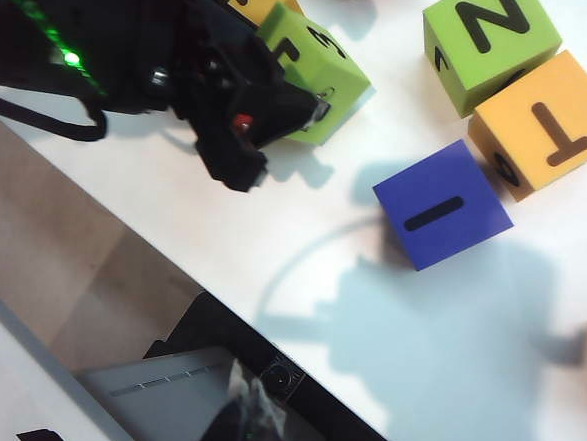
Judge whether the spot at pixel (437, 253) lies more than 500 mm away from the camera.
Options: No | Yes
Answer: No
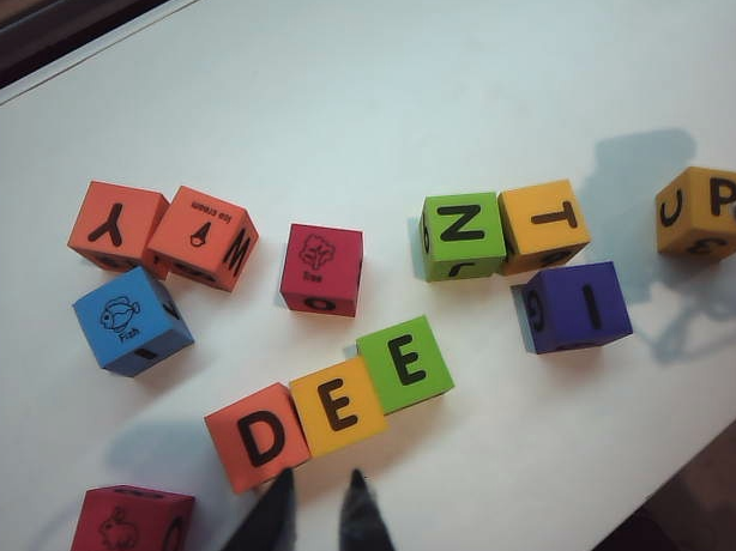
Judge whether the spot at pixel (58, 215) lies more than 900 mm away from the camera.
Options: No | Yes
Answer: No
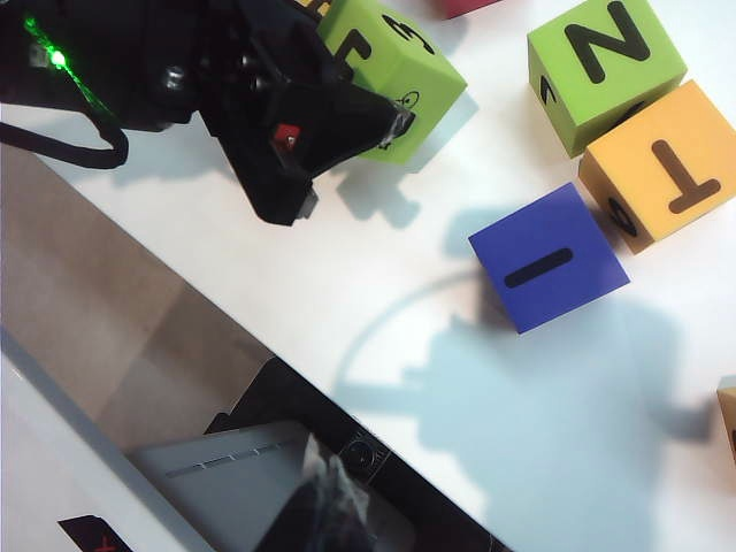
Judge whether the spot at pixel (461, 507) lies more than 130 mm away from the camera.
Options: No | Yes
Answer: Yes
